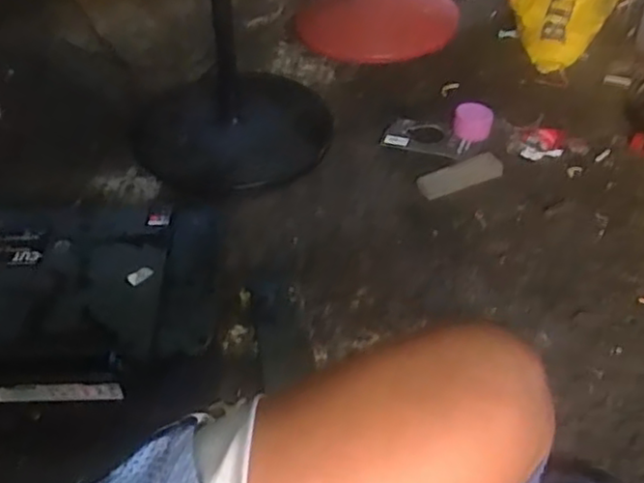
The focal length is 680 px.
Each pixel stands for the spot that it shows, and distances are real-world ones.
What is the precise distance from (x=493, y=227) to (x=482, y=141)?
212mm

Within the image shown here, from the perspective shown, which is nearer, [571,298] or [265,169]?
[571,298]

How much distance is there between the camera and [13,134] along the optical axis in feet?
5.344

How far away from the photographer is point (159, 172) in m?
1.244

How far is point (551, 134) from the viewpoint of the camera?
125.4 cm

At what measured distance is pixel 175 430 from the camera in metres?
0.371

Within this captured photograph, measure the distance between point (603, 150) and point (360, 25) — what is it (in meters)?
0.614

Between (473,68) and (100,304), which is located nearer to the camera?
(100,304)

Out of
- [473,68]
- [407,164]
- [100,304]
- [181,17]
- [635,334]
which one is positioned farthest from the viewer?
[181,17]

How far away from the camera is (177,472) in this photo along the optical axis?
1.126ft

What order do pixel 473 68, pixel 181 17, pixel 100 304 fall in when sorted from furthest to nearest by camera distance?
pixel 181 17 > pixel 473 68 > pixel 100 304

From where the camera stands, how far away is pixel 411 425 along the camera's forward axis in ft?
1.083

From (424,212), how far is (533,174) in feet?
0.740

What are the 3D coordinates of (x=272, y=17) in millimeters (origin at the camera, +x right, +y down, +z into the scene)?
(-120, -544, 1645)

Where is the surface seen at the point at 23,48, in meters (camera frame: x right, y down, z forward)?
(-0.725, -0.468, 1.651)

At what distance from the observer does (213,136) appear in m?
1.274

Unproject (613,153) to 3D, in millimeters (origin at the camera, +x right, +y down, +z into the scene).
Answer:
(521, -158, 1200)

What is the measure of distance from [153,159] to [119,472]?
949 millimetres

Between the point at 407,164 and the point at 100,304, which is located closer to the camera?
the point at 100,304

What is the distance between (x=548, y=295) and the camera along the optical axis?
103.8cm

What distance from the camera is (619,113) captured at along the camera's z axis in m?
1.332

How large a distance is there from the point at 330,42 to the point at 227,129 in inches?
15.91

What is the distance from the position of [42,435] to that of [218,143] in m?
0.600
